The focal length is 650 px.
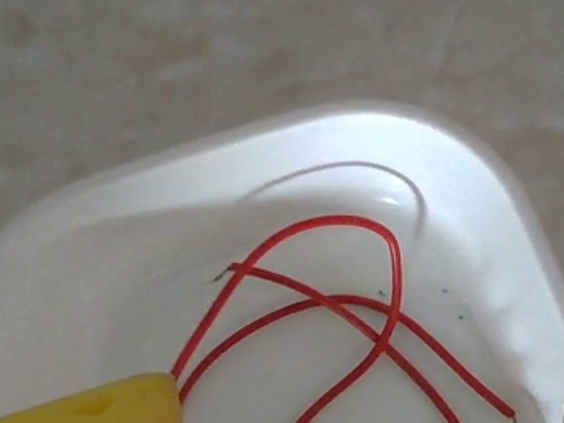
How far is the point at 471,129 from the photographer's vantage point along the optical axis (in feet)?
0.795

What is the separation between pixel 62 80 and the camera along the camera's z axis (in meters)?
0.277

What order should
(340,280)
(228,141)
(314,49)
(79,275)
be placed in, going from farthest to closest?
(314,49) > (340,280) > (79,275) > (228,141)

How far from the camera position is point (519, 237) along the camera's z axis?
6.66 inches

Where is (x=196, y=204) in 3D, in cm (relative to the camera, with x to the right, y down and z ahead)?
(-2.6, -0.2, 21.2)

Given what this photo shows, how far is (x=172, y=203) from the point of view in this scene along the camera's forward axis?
20.7 centimetres

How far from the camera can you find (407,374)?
0.220 m

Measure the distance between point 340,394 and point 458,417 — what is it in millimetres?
40

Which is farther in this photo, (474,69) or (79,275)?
(474,69)

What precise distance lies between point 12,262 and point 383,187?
0.114 meters

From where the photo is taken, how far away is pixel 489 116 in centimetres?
24.2

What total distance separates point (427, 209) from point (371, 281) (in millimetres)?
33

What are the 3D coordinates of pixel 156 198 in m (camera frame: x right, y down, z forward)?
(-0.037, -0.004, 0.202)

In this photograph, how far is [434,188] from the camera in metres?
0.203

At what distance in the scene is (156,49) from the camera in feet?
0.898

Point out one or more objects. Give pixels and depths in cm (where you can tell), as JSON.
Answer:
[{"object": "loose red cable", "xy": [355, 320]}, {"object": "white bin", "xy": [501, 196], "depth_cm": 17.0}]

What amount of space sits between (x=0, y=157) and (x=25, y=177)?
0.014 metres

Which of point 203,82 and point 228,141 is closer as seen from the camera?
point 228,141
